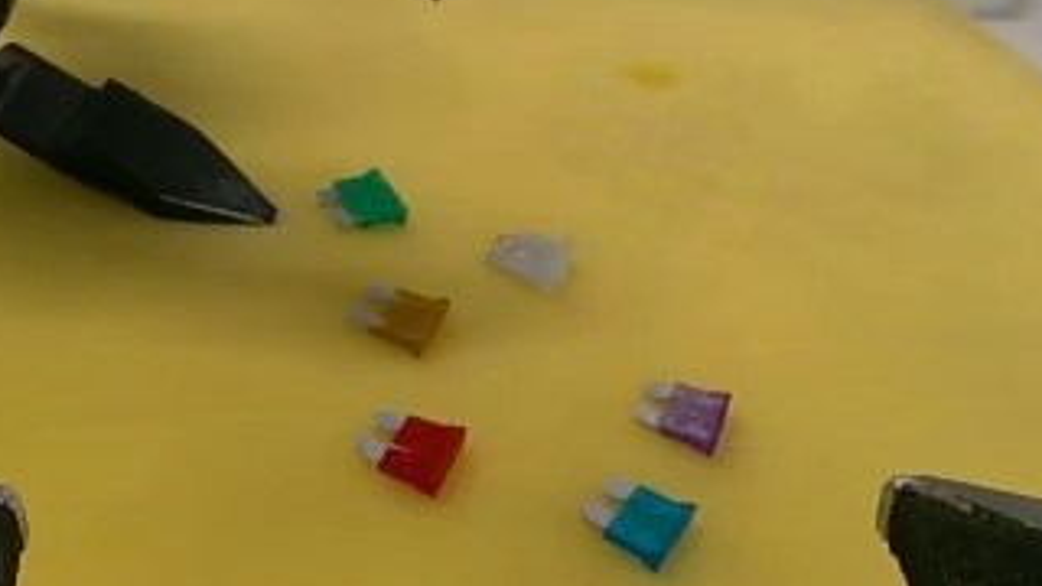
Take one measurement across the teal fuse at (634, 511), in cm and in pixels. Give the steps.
Real span ≈ 1.8 cm
Edges: (602, 490), (678, 541)
Span in pixels = √((678 - 602)² + (541 - 490)²) = 92 px
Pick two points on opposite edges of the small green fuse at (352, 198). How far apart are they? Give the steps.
Real span ≈ 2.0 cm
Edges: (317, 198), (398, 198)
Span in pixels = 398 - 317 = 81 px
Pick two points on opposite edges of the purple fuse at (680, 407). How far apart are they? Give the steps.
Real span ≈ 1.7 cm
Edges: (647, 392), (721, 427)
Span in pixels = √((721 - 647)² + (427 - 392)²) = 82 px
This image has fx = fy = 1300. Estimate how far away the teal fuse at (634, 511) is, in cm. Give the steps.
Distance = focal length · real span / span in pixels = 1300 · 1.8 / 92 = 25.4 cm
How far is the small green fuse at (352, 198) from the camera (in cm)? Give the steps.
Distance = focal length · real span / span in pixels = 1300 · 2.0 / 81 = 32.1 cm
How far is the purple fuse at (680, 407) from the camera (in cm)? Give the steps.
Distance = focal length · real span / span in pixels = 1300 · 1.7 / 82 = 27.0 cm
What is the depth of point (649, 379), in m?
0.291
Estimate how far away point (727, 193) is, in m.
0.362
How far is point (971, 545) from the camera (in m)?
0.092
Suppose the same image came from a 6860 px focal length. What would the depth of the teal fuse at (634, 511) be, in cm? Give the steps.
Distance = focal length · real span / span in pixels = 6860 · 1.8 / 92 = 134.2 cm
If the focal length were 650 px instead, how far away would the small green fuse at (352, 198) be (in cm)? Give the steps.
Distance = focal length · real span / span in pixels = 650 · 2.0 / 81 = 16.0 cm
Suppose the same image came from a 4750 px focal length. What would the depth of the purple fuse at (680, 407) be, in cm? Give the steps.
Distance = focal length · real span / span in pixels = 4750 · 1.7 / 82 = 98.5 cm
